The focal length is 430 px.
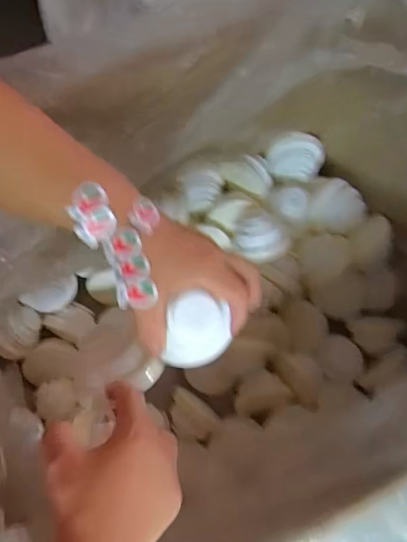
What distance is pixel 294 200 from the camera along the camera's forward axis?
667 mm

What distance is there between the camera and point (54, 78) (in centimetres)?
38.7

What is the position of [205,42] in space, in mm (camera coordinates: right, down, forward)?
(2, -232, 464)

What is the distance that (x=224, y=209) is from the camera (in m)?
0.64

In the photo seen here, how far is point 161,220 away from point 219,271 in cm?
6.0

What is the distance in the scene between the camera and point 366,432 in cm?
36.1

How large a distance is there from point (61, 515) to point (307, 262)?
0.50 m

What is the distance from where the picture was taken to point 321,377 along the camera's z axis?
2.085 ft

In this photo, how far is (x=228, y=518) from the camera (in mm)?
342

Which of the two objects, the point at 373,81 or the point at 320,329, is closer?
the point at 373,81

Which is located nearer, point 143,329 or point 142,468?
point 142,468

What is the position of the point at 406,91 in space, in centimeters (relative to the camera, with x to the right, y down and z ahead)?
(21.4, -18.8, 48.1)

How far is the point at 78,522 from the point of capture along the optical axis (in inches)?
9.43

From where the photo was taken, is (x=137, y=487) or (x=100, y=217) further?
(x=100, y=217)

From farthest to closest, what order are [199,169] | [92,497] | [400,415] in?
1. [199,169]
2. [400,415]
3. [92,497]

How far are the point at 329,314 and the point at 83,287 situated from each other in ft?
1.30

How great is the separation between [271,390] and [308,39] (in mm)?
433

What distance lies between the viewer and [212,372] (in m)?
0.62

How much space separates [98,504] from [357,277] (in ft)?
1.68

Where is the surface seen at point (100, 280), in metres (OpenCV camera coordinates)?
(-0.158, 0.016, 0.656)

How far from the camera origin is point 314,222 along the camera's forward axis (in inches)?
25.65

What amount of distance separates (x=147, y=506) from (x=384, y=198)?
54.3cm

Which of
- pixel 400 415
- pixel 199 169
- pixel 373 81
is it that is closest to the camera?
pixel 400 415
